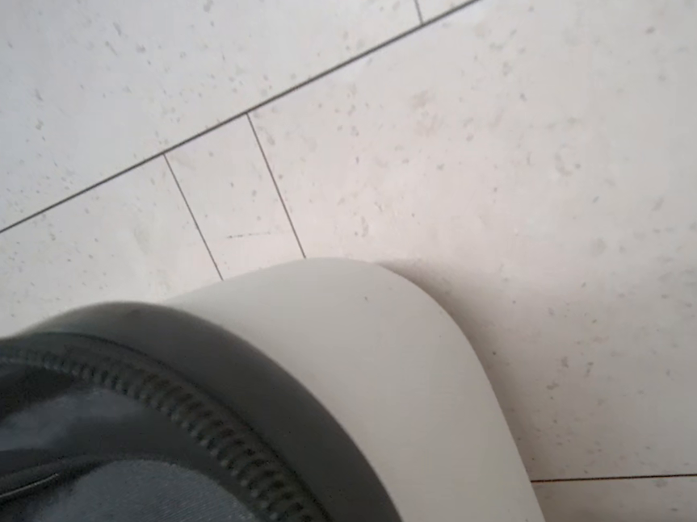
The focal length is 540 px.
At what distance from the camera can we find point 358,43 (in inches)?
6.20

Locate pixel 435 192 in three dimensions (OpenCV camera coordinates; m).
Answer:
(0.025, -0.017, 0.158)

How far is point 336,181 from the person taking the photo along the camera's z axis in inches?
6.79

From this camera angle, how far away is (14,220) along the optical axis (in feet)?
0.821

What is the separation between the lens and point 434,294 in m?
0.167

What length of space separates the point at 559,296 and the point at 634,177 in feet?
0.113

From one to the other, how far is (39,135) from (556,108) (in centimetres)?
18.4

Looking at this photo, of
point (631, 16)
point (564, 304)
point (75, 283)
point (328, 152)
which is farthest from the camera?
point (75, 283)

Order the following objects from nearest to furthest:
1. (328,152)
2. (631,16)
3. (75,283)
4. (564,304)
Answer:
(631,16), (564,304), (328,152), (75,283)

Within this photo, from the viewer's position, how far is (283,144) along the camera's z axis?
178mm

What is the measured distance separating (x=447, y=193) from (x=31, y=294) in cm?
19.8

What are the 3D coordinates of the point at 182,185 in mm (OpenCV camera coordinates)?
(-54, -22, 201)

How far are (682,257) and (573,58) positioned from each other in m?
0.052

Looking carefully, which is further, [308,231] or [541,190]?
[308,231]

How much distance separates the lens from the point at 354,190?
170mm

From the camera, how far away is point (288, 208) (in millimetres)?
183

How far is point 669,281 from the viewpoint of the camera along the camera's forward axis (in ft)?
0.431

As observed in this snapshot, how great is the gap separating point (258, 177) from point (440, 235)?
63 millimetres

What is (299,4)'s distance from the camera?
163mm

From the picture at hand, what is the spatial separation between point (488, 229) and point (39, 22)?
160mm

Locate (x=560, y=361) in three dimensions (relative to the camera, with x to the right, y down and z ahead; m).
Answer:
(0.062, 0.027, 0.150)

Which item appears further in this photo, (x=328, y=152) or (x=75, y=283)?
(x=75, y=283)

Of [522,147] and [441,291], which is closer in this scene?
[522,147]
